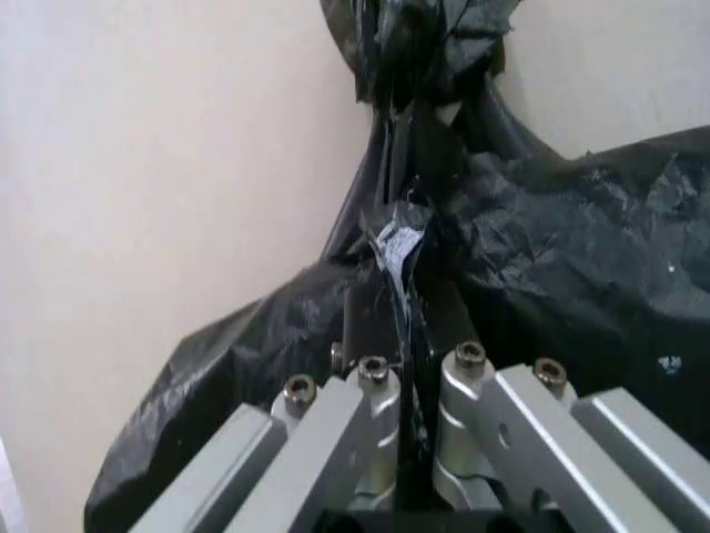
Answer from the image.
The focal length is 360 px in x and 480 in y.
distance from camera to the spot at pixel x=114, y=301 - 29.0cm
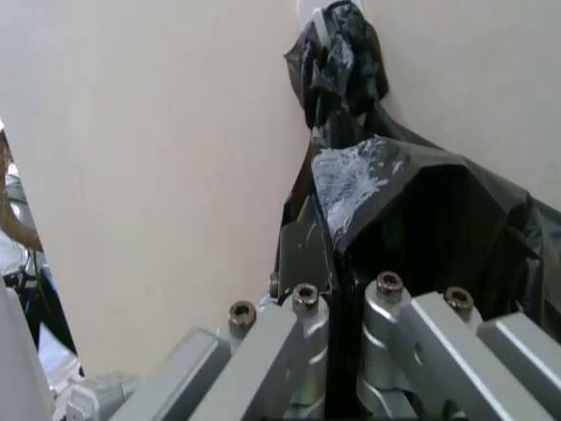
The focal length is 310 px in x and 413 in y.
distance from camera to the spot at pixel x=388, y=321 - 8.7cm
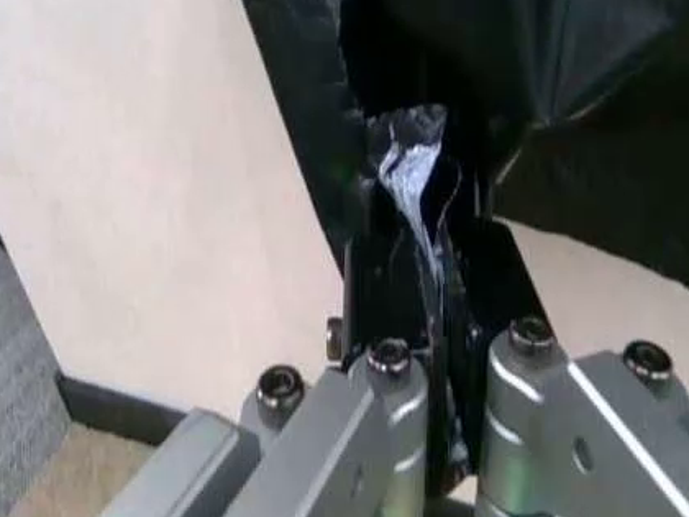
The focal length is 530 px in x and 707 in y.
distance from camera to the spot at pixel x=638, y=281 - 31.2cm
